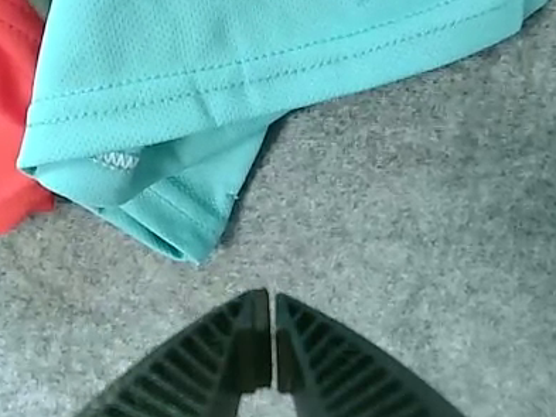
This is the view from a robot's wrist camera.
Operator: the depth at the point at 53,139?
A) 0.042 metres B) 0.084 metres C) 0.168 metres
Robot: C
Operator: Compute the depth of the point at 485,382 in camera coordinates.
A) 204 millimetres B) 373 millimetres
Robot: A
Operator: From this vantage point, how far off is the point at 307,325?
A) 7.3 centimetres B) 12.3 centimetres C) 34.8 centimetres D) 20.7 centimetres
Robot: B
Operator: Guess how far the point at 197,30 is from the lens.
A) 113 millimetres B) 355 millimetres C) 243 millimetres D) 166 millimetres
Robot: D
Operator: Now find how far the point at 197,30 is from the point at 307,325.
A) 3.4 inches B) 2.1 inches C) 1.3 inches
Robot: A
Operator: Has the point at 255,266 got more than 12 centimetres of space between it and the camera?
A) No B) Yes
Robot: B
